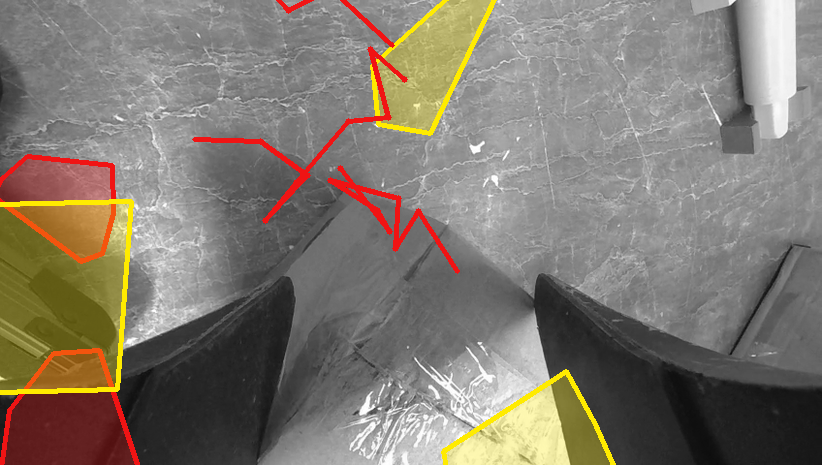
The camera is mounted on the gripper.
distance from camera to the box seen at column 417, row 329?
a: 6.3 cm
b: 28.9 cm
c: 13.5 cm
c: 13.5 cm
